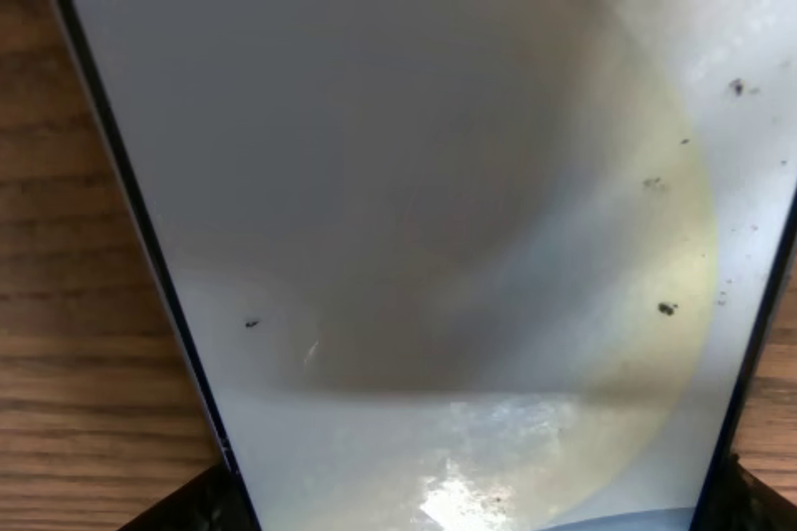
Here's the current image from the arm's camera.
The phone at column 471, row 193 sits 6 cm from the gripper's fingertips.
